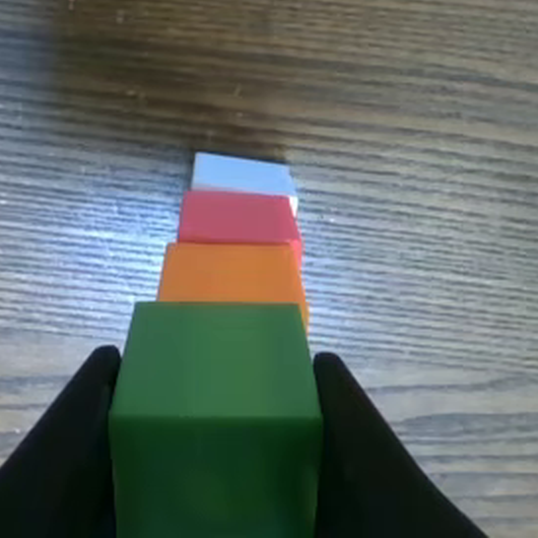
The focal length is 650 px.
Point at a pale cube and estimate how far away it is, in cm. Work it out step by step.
Pixel: (243, 174)
Endpoints: (194, 167), (294, 188)
Apparent span = √((294 − 194)² + (188 − 167)²) = 102 px
Physical span ≈ 2.7 cm
Distance from the camera = focal length × physical span ÷ apparent span = 650 × 2.7 ÷ 102 = 17.2 cm
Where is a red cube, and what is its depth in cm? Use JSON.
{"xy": [241, 219], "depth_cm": 14.2}
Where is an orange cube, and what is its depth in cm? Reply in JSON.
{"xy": [235, 276], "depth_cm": 11.9}
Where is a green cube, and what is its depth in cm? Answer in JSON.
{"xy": [215, 408], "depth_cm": 7.7}
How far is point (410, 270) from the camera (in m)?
0.192
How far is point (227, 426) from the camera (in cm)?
7.6
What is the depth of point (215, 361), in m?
0.085
